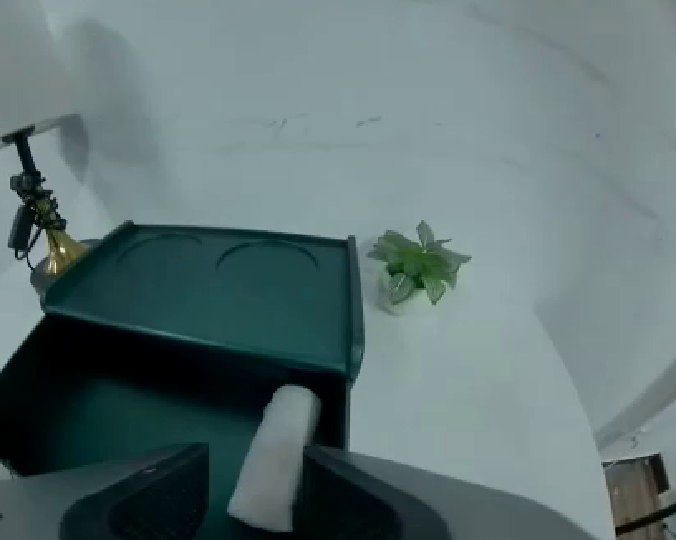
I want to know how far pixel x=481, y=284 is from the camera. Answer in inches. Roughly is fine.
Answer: That's 13 in.
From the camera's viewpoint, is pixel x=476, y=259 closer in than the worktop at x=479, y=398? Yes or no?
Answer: no
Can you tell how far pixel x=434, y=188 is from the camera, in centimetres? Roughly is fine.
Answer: 27 cm, roughly.
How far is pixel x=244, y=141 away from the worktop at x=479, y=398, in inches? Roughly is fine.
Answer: About 14 in apart.
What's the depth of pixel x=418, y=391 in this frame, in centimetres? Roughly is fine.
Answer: Approximately 22 cm.
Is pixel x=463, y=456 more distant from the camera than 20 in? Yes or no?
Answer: no
